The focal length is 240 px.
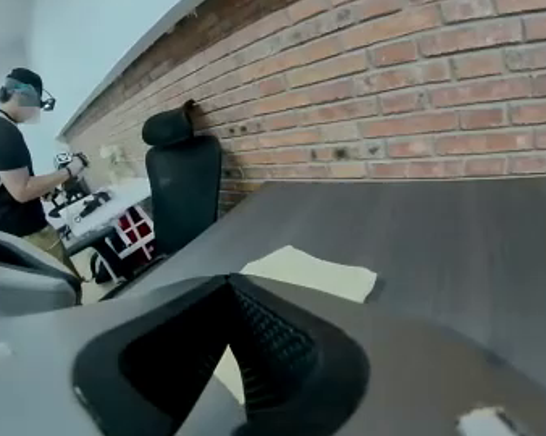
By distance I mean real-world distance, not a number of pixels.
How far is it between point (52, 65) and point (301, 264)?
2.50m

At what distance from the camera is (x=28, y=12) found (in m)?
1.13

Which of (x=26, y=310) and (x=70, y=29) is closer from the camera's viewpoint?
(x=26, y=310)

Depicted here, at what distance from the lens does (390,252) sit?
45.4cm

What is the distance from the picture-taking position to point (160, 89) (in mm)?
948

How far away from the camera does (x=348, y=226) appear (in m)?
0.56

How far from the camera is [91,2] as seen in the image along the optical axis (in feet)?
2.15

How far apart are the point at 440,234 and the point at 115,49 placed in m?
1.30

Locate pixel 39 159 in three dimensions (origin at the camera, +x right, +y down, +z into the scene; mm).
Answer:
(-3390, -668, 2515)

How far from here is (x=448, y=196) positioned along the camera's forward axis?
0.52m

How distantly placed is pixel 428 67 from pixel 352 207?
1.233 feet

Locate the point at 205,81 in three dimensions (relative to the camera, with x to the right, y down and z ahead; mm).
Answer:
(-245, -508, 788)

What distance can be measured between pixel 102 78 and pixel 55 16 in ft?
2.90

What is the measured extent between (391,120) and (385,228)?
274 mm

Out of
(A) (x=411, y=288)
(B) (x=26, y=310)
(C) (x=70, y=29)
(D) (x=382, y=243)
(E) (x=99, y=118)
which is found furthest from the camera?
(E) (x=99, y=118)

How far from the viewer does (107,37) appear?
73.8cm

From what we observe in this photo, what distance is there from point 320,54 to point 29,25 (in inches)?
124.40

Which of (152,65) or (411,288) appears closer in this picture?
(411,288)

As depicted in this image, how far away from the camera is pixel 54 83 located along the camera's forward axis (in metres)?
1.44

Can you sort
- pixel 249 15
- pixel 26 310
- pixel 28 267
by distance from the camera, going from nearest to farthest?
pixel 26 310 → pixel 28 267 → pixel 249 15

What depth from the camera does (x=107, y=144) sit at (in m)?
1.68

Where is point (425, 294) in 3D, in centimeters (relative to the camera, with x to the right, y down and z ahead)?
(23.0, 12.3, 35.6)
